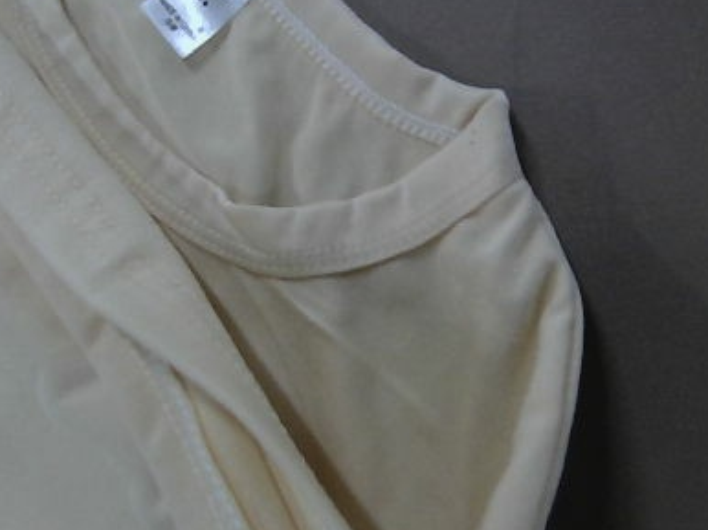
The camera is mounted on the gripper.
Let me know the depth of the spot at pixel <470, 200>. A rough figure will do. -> About 20 centimeters.
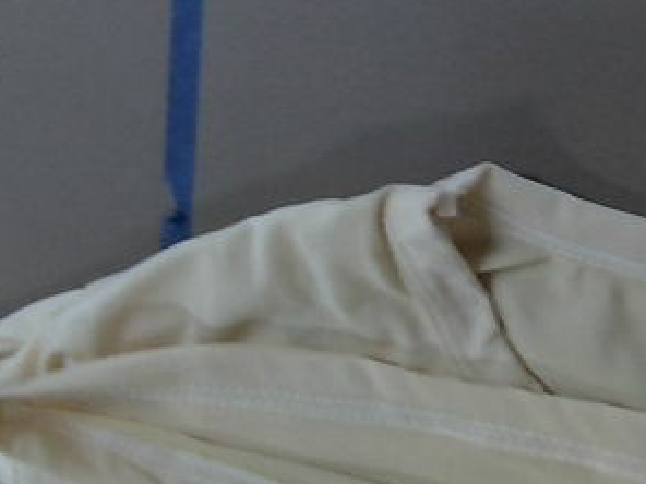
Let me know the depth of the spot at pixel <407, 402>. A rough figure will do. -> About 27 centimeters.
